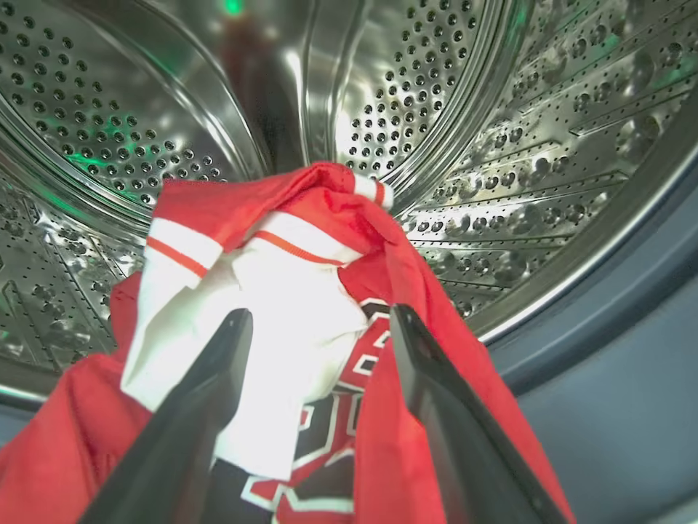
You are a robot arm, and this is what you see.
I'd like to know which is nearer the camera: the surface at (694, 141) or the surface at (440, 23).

surface at (694, 141)

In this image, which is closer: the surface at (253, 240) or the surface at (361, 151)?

surface at (253, 240)

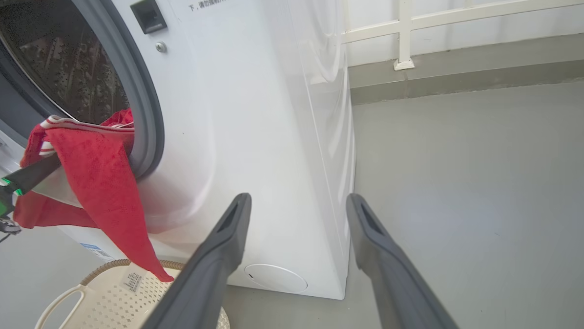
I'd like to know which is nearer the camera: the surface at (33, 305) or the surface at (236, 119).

surface at (236, 119)

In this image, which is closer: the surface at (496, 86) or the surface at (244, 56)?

surface at (244, 56)

